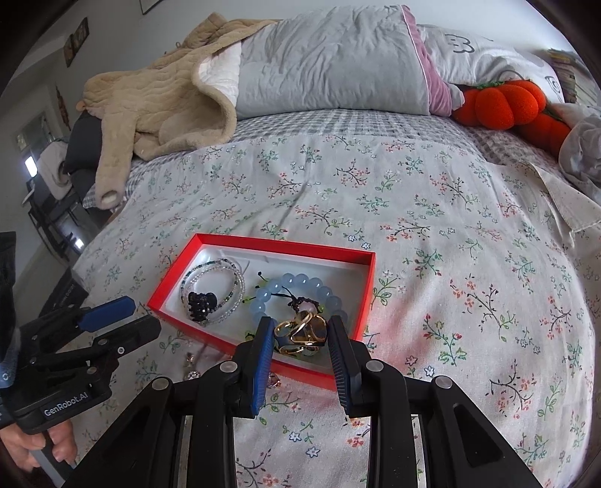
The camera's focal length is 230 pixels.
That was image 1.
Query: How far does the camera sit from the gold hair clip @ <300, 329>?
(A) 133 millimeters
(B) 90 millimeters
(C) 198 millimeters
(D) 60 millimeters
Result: (A) 133 millimeters
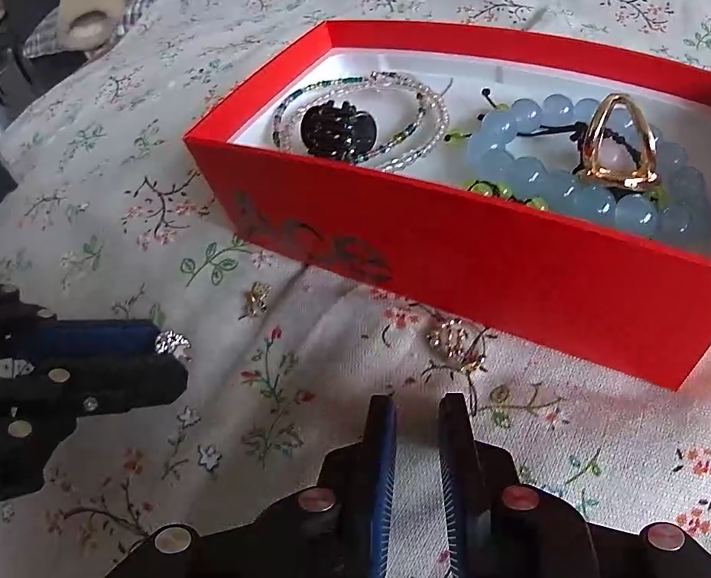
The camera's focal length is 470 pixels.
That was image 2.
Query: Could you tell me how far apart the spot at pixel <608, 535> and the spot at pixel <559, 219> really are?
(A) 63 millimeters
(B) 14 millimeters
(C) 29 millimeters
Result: (A) 63 millimeters
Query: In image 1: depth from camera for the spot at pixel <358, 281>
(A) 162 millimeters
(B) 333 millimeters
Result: (A) 162 millimeters
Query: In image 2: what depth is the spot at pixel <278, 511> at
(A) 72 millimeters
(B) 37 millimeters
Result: (A) 72 millimeters
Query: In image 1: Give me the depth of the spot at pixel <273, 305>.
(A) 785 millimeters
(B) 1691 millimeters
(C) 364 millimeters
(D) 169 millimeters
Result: (D) 169 millimeters
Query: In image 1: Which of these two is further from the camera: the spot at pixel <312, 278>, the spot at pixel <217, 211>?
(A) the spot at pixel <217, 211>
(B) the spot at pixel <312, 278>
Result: (A) the spot at pixel <217, 211>
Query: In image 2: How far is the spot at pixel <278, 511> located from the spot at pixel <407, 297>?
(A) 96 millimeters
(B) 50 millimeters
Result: (A) 96 millimeters
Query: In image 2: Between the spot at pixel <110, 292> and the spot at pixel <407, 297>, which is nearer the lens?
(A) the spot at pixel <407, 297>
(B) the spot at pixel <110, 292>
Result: (A) the spot at pixel <407, 297>
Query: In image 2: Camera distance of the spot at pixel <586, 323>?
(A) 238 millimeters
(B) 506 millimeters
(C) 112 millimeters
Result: (C) 112 millimeters
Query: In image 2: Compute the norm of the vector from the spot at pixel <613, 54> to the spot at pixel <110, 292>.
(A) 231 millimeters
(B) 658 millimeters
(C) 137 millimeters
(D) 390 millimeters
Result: (A) 231 millimeters
